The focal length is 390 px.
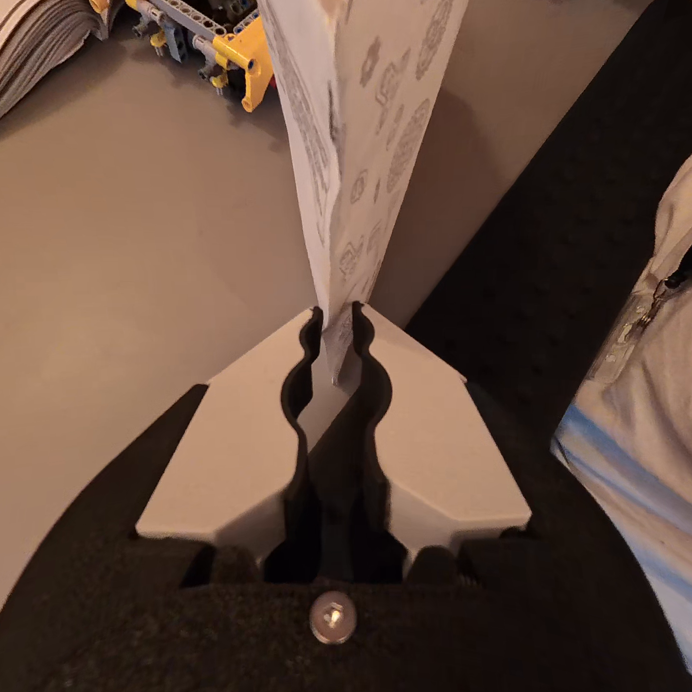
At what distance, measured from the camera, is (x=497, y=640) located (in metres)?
0.048

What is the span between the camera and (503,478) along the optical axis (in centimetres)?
7.3

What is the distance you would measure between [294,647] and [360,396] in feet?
0.534

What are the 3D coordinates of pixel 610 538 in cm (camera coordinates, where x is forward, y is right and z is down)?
(6.3, 4.2, 3.1)

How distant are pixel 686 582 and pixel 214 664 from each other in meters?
0.260

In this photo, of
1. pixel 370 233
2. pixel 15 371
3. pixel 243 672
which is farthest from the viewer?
pixel 15 371

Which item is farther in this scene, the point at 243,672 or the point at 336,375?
the point at 336,375

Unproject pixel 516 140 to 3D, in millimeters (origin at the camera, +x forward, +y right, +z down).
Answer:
(291, 126, -152)

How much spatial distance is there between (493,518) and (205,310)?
196mm

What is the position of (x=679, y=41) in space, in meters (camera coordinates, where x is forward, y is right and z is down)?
(0.321, 0.272, -0.249)

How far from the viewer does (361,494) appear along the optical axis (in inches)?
7.47

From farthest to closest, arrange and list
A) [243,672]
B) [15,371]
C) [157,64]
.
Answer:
[157,64], [15,371], [243,672]

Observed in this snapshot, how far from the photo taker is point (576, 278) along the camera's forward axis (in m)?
0.241

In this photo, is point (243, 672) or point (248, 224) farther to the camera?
point (248, 224)

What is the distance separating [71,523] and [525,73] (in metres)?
0.396

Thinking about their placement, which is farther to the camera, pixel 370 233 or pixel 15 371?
pixel 15 371

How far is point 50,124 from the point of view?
0.239 m

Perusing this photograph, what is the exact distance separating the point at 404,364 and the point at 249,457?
46 mm

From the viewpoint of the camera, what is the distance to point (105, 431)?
198 millimetres

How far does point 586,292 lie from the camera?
23.9 centimetres

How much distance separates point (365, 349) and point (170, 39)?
0.842 ft

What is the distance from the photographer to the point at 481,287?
23.2 centimetres

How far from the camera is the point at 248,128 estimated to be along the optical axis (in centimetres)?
26.0
